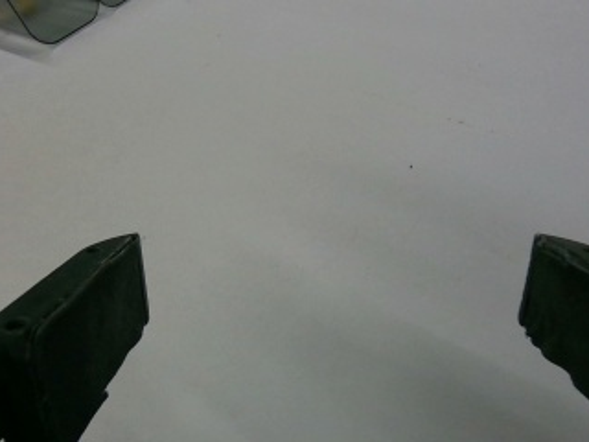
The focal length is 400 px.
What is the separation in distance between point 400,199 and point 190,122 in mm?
119

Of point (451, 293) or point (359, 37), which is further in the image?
point (359, 37)

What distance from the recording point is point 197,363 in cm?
13.3

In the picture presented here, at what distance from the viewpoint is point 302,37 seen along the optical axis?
0.253 metres

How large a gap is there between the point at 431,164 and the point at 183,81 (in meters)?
0.154

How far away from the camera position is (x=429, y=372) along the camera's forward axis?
122 mm

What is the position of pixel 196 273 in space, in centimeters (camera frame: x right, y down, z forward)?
(-3.8, 2.0, 15.5)

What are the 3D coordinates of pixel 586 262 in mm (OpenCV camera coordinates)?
(54, 8, 73)

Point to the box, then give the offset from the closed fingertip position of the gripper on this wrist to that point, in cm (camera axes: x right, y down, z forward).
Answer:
(45,19), offset (-19.7, -15.8, 18.7)

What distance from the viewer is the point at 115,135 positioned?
0.215 metres

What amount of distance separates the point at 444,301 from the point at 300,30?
0.660 ft

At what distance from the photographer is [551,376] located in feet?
0.386

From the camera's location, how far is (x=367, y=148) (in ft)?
0.609

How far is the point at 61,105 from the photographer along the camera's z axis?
0.239 m

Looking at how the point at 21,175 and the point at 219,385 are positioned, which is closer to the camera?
the point at 219,385

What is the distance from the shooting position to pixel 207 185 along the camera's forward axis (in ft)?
0.602

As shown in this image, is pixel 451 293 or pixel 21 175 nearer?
pixel 451 293

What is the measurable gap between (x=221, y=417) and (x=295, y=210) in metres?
0.082
